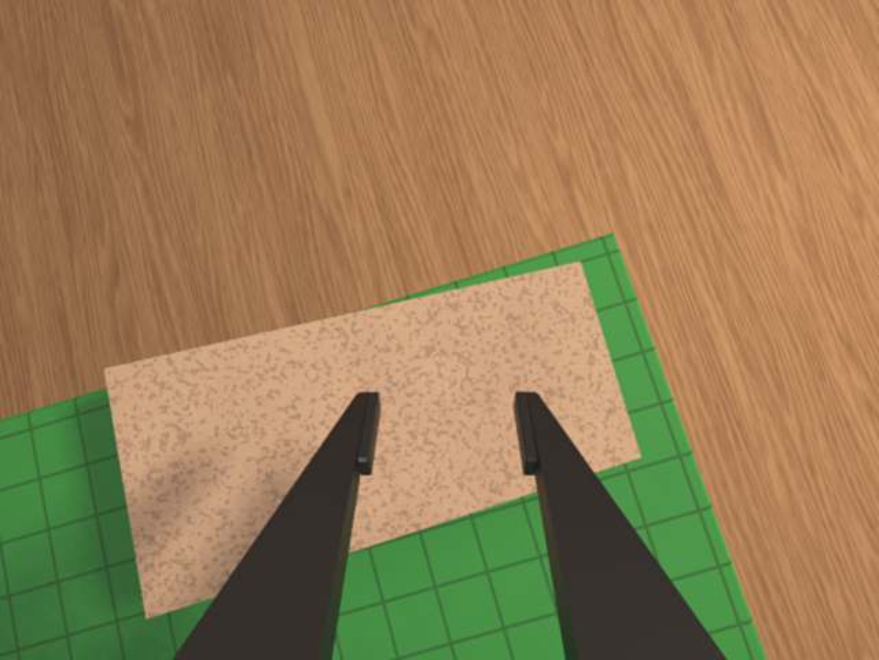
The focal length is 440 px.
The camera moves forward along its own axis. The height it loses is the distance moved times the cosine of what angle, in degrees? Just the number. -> 7
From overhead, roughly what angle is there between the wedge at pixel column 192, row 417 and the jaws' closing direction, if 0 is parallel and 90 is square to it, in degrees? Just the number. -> 15
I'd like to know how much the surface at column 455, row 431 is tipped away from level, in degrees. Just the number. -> 12
